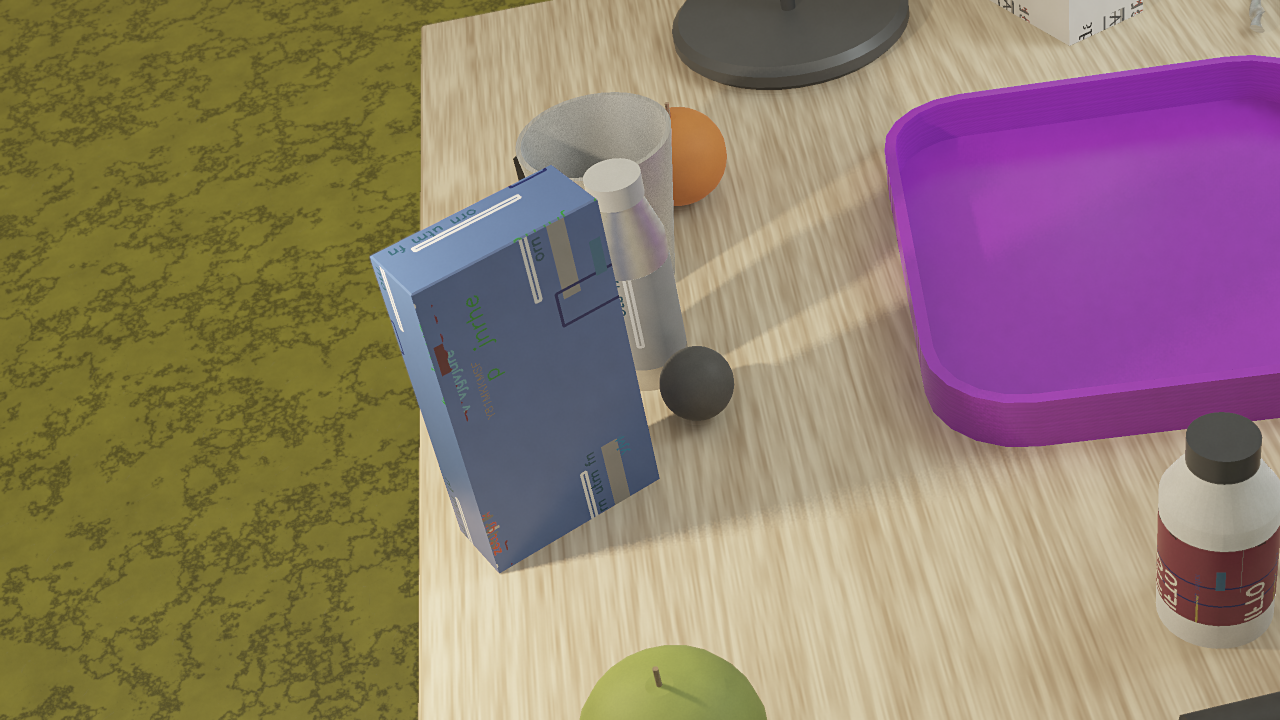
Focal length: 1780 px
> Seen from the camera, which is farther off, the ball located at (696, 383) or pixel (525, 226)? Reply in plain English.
Comparing the ball located at (696, 383) with pixel (525, 226), the object at greater depth is the ball located at (696, 383).
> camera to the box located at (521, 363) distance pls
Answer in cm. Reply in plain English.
In camera coordinates, the box located at (521, 363) has a depth of 82.9 centimeters.
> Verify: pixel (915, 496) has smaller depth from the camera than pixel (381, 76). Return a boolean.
True
